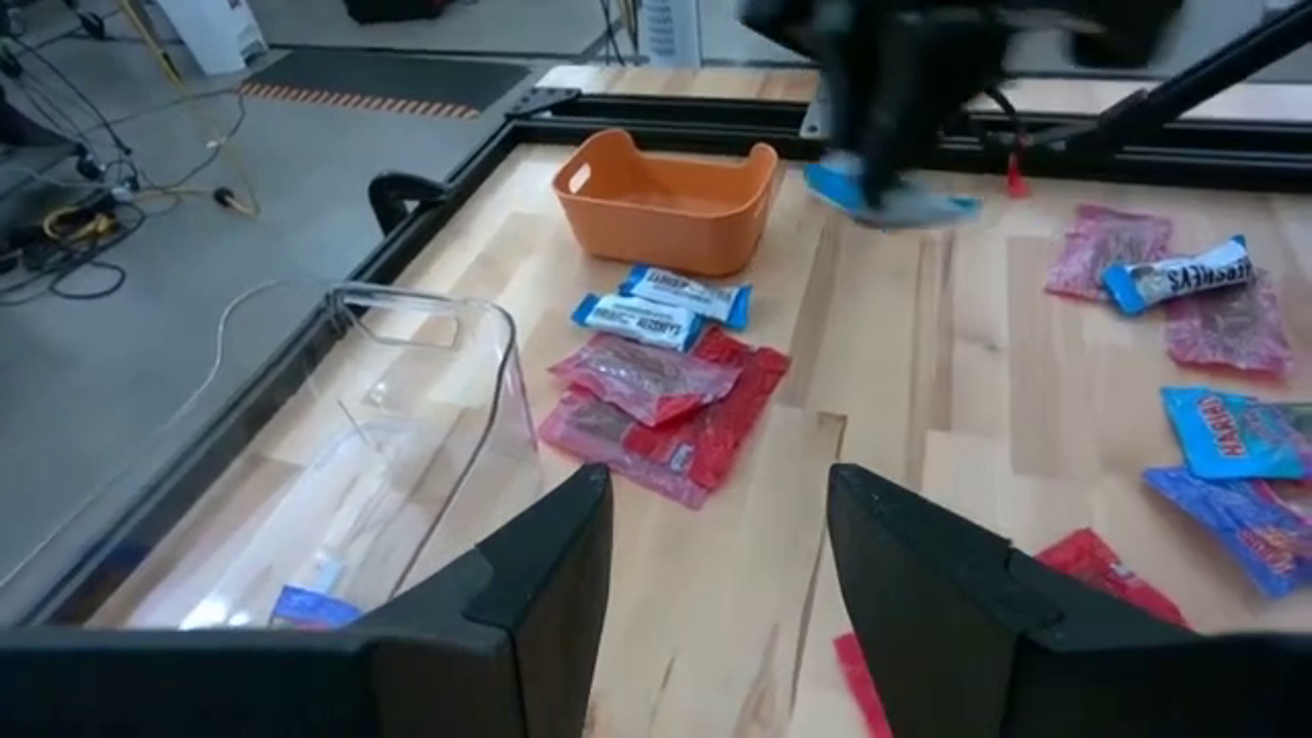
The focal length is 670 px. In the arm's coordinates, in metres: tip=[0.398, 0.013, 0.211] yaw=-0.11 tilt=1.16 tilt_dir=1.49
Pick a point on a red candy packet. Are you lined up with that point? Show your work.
Red candy packet: at (1222, 320)
Where the gripper would land if lowered straight down: below the image
Error right in the image ≈ 0.319 m
Error up in the image ≈ 0.248 m
Image right, in the arm's axes = (cos(yaw), sin(yaw)) = (cos(-0.11), sin(-0.11)) = (0.994, -0.110)
Image up, in the arm's axes = (-sin(yaw), cos(yaw)) = (0.110, 0.994)
Move = error right · image right + error up · image up = 0.319 · (0.994, -0.110) + 0.248 · (0.110, 0.994) = (0.344, 0.211) m
Target = tip + move = (0.398, 0.013) + (0.344, 0.211) = (0.742, 0.224) m
Length of the move = √(0.344² + 0.211²) = 0.404 m
Lined up (within 0.02 m)? 0.404 ≥ 0.02, so no
